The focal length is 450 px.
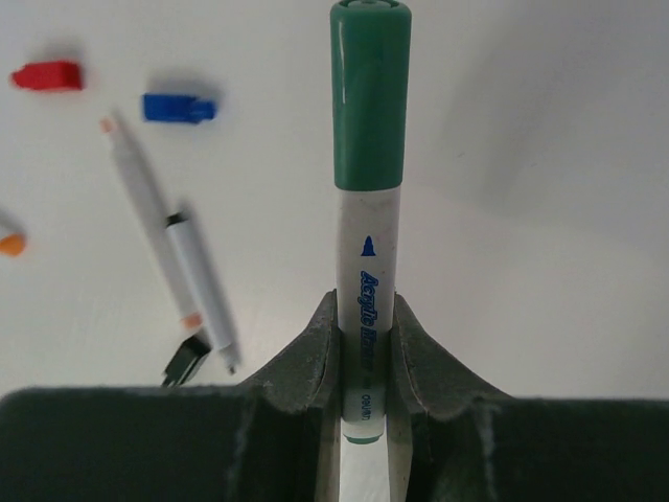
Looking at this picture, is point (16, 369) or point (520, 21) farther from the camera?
point (16, 369)

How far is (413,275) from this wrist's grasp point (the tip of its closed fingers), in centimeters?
5.6

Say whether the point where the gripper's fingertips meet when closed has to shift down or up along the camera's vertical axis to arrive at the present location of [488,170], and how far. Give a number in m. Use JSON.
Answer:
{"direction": "up", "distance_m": 0.050}

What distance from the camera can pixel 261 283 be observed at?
8.85 inches

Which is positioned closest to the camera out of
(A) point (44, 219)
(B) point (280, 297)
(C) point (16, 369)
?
(B) point (280, 297)

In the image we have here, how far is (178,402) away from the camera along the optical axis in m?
0.035

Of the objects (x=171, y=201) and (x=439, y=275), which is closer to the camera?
(x=439, y=275)

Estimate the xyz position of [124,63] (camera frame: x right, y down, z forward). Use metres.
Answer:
(-0.100, -0.090, 0.224)

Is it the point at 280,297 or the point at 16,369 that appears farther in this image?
the point at 16,369

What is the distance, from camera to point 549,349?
18.6 centimetres

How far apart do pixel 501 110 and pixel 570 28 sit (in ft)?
0.122

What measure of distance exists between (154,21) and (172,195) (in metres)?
0.080

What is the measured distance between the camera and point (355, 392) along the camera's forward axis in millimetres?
114

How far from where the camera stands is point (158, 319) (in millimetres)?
250

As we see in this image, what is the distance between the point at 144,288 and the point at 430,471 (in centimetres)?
22.4

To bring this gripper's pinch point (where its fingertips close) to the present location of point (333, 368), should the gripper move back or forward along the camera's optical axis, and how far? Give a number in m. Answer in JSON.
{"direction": "back", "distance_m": 0.061}

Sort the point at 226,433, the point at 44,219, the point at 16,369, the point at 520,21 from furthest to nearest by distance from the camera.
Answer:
the point at 16,369, the point at 44,219, the point at 520,21, the point at 226,433

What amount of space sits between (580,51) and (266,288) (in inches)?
6.63

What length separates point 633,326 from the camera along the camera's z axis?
0.568ft

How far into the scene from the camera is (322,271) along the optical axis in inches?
8.37

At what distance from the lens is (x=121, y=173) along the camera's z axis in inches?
8.93

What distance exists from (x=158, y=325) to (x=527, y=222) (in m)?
0.195

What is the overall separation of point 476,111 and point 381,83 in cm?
11.7

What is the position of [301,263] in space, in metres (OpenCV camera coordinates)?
(-0.015, 0.006, 0.215)

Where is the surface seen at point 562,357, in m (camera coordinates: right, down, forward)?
(0.098, 0.045, 0.185)

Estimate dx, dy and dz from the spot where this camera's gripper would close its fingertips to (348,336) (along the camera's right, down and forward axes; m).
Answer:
(-0.007, 0.004, -0.040)

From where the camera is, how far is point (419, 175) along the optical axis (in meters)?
0.189
